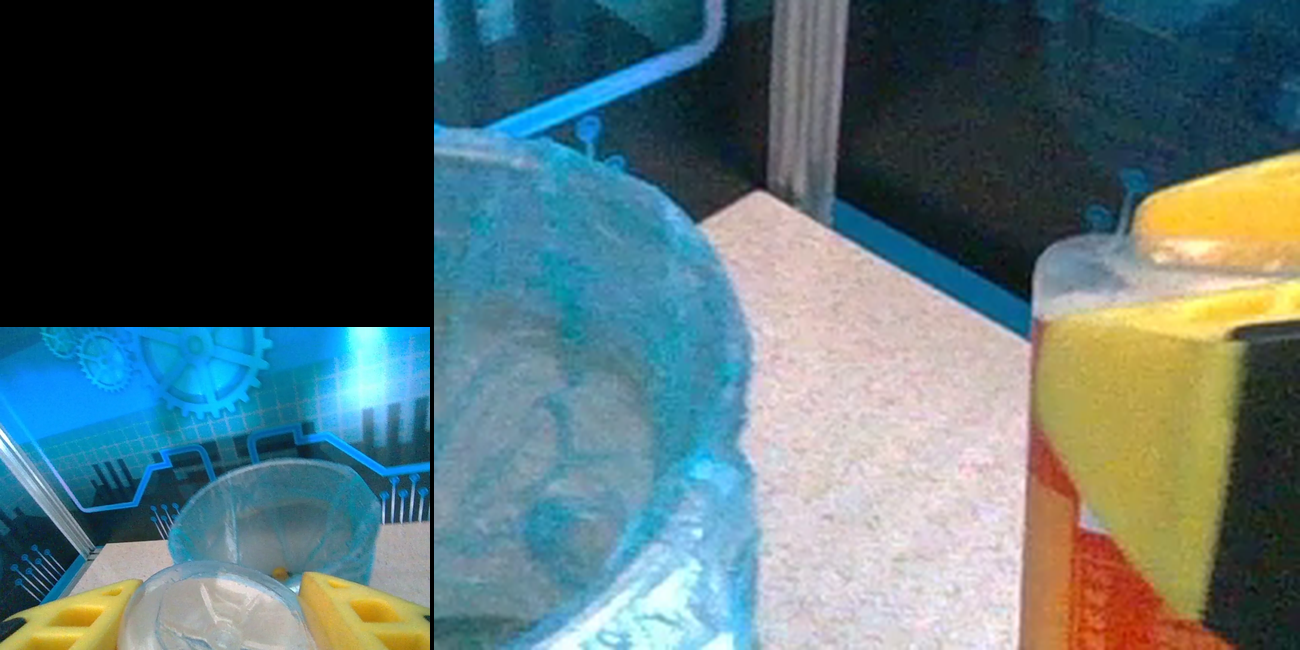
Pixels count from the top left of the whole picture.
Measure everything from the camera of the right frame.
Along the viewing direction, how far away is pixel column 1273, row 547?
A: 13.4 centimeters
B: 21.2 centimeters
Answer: A
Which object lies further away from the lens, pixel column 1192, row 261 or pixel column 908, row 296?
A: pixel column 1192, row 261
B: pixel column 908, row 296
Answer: B
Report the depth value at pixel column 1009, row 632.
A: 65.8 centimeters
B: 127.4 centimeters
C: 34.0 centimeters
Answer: A
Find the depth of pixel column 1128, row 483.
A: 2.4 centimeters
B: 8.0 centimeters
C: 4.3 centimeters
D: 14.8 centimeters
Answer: D
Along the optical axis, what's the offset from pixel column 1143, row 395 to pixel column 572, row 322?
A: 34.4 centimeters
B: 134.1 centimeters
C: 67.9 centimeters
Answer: A
